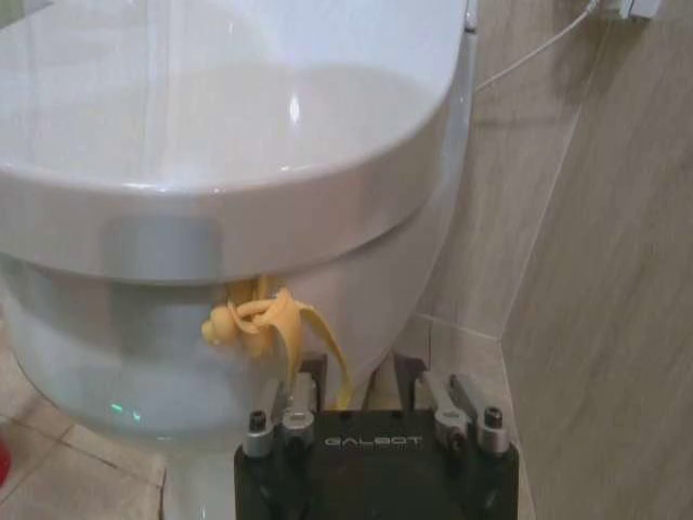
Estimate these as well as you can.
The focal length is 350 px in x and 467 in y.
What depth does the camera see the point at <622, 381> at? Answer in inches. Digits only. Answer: 19.6
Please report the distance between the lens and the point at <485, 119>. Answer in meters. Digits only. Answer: 0.762
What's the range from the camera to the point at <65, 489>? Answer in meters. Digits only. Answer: 0.473
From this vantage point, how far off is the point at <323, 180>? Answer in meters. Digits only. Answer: 0.180
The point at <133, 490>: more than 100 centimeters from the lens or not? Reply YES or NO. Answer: NO
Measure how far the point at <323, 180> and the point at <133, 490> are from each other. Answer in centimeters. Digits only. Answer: 50.7
